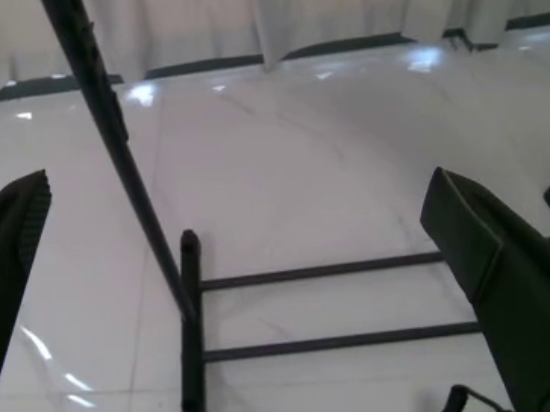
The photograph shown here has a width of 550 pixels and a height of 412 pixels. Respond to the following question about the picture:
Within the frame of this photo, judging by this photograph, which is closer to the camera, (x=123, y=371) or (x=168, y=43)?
(x=123, y=371)

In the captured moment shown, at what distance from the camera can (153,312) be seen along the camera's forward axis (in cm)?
90.6

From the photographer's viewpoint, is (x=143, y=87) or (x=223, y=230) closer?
(x=223, y=230)

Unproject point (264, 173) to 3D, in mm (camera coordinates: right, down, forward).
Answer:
(-28, -74, 1131)

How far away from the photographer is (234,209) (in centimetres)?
106.6

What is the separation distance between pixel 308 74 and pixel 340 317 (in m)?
0.72

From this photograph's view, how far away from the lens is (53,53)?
1.31 metres

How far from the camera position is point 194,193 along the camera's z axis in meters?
1.10

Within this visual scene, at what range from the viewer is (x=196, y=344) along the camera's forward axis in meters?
0.83

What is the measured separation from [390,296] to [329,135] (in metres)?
0.44

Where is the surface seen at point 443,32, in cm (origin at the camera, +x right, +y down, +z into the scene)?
(42.4, -44.6, 132.8)

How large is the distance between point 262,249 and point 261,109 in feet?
1.44

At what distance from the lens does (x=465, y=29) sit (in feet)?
4.43

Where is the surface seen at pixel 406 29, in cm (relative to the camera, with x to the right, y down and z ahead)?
(34.2, -46.8, 135.6)

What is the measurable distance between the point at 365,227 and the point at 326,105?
39.2 centimetres

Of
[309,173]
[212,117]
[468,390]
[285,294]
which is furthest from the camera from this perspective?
[212,117]

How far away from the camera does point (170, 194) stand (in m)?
1.11

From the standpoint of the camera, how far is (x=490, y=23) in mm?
1309

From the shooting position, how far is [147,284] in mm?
950

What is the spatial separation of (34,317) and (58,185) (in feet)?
1.15

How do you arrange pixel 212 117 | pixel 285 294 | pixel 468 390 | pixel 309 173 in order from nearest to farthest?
pixel 468 390
pixel 285 294
pixel 309 173
pixel 212 117

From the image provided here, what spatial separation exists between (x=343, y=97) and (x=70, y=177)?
71.7 centimetres

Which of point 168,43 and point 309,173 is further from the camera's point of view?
point 168,43
